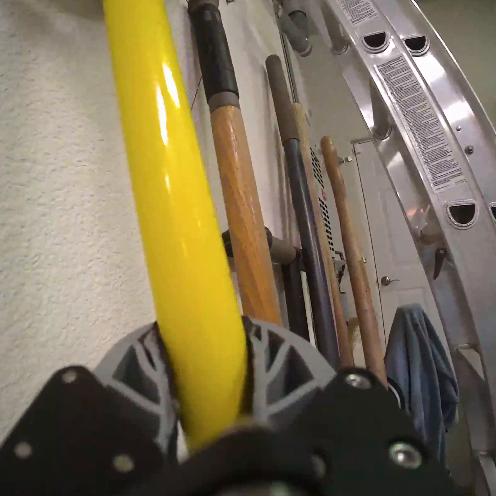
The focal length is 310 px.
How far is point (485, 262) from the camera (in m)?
0.368
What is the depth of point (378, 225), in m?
2.580
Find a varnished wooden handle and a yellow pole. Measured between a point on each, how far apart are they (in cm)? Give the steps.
Varnished wooden handle: pixel (240, 193), depth ≈ 29.3 cm
Yellow pole: pixel (198, 316), depth ≈ 9.7 cm
Offset across the image ≈ 7.4 cm
Depth offset = 29.3 − 9.7 = 19.6 cm
Total distance = √(offset across the image² + depth offset²) = √(7.4² + 19.6²) = 21.0 cm
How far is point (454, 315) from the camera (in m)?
0.669
